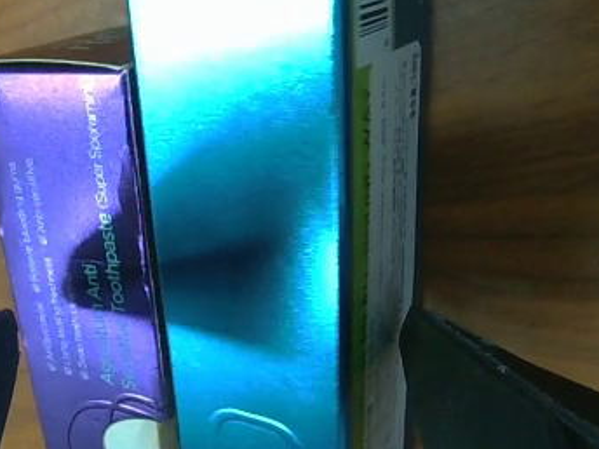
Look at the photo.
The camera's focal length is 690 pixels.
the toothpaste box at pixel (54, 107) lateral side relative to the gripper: left
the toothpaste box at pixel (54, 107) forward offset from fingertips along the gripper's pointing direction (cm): 2.5
